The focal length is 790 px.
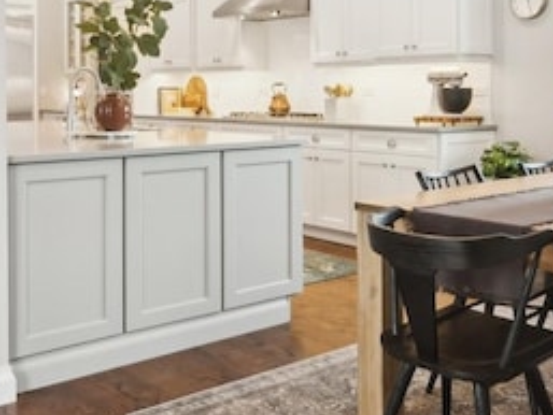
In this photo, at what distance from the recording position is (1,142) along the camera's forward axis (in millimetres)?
2857

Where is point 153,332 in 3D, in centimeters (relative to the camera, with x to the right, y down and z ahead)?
(-53, 52, 346)

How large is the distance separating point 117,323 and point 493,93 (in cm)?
318

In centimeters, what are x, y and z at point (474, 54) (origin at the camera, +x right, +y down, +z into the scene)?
(132, -102, 515)

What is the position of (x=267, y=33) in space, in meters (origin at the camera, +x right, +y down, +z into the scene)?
(-0.08, -1.61, 7.12)

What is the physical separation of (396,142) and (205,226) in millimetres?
2059

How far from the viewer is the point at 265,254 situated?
3.84 metres

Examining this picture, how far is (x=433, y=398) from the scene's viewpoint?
299 cm

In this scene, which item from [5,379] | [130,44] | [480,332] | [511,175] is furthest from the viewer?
[511,175]

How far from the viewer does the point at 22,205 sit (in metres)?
3.00

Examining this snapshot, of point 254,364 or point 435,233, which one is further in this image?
point 254,364

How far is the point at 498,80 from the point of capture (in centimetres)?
528

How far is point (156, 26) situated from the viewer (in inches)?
143

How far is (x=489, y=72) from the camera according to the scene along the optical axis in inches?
210

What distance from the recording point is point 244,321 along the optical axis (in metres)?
3.77

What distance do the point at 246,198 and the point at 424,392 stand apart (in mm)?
1220

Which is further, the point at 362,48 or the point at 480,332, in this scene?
the point at 362,48

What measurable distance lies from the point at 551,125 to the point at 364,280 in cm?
292

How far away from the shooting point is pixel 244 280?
12.4 feet

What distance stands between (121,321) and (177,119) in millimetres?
4117

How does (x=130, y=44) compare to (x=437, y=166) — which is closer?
(x=130, y=44)

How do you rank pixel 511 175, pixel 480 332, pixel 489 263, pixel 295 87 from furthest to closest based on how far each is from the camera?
1. pixel 295 87
2. pixel 511 175
3. pixel 480 332
4. pixel 489 263

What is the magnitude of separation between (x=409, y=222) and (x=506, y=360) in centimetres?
60
